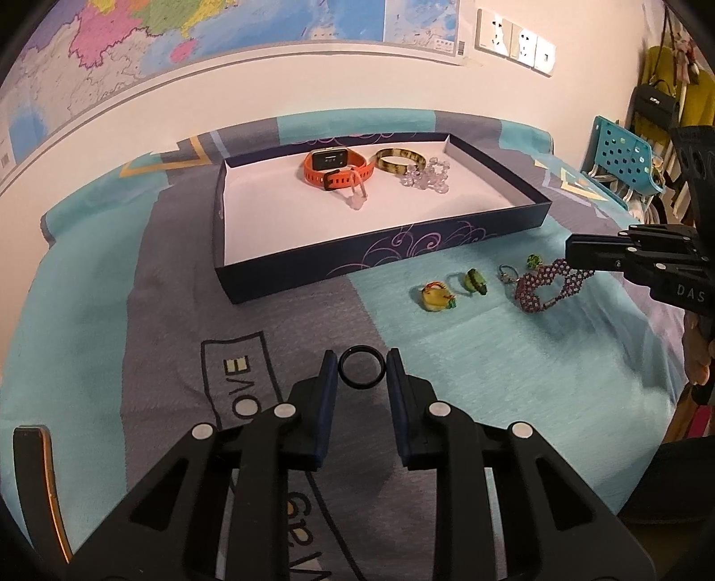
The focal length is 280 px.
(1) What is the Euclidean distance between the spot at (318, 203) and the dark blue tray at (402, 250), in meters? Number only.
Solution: 0.098
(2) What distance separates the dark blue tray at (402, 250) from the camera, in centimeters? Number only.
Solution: 18.5
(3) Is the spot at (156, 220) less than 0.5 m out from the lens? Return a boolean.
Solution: true
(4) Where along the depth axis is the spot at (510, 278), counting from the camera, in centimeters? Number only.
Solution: 18.6
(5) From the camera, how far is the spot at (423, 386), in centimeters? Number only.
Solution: 9.2
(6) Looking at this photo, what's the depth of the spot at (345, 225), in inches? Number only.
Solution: 8.5
